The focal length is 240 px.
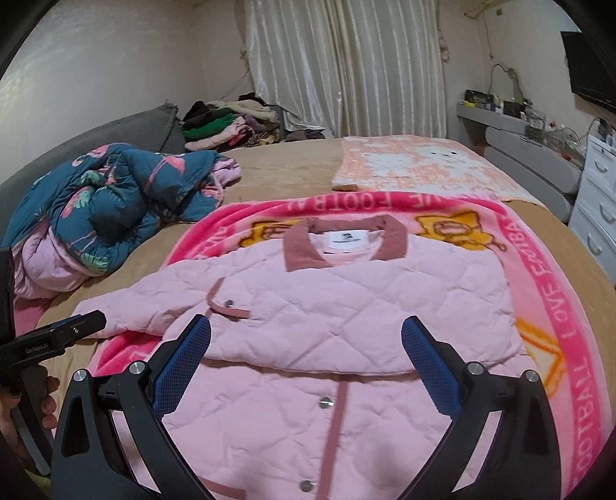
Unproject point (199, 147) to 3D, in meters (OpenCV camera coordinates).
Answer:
(-0.919, -0.907, 1.748)

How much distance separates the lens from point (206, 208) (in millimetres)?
748

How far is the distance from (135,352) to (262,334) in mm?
273

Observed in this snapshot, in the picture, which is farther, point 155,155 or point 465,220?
point 155,155

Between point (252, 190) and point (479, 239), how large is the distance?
76.9 centimetres

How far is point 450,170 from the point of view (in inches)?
29.99

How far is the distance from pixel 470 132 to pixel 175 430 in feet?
10.332

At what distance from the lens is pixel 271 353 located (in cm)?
25.2

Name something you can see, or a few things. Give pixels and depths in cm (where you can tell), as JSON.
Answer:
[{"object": "orange-and-white blanket", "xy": [424, 169], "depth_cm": 79.3}, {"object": "dusty-rose collar", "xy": [300, 250], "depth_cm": 42.4}, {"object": "bright pink football blanket", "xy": [547, 315]}, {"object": "tan bed", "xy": [270, 165], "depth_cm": 113.2}, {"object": "pale pink quilted jacket", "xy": [347, 292], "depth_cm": 30.7}]

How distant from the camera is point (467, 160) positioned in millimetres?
859

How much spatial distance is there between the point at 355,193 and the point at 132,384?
59.6cm

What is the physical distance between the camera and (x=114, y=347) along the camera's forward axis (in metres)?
0.312

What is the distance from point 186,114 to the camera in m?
1.755

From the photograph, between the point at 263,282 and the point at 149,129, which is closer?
the point at 263,282

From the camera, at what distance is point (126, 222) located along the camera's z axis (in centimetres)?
64.5

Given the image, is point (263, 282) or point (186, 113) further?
point (186, 113)

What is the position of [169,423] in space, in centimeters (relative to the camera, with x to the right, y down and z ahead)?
(-16.7, 20.9, 19.5)

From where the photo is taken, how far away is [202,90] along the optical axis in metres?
2.174
